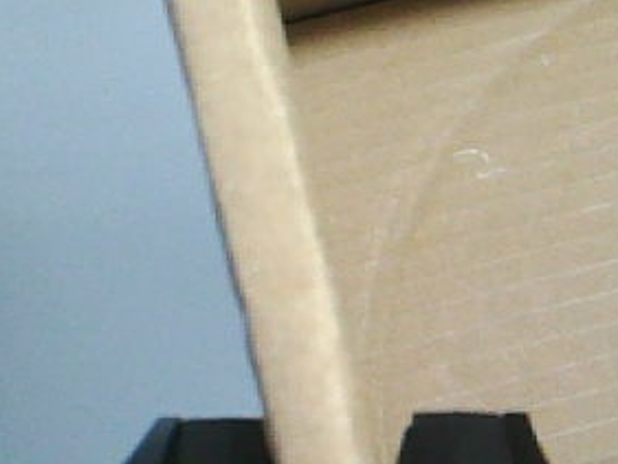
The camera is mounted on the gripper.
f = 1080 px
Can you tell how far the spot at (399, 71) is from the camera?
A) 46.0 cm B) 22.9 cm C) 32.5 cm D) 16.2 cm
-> C
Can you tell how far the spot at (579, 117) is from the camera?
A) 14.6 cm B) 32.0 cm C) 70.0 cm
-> B
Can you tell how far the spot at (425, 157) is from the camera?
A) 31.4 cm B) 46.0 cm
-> A
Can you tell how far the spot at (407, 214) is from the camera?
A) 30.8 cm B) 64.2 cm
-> A
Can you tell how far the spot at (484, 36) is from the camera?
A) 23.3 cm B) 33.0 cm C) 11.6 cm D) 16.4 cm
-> B
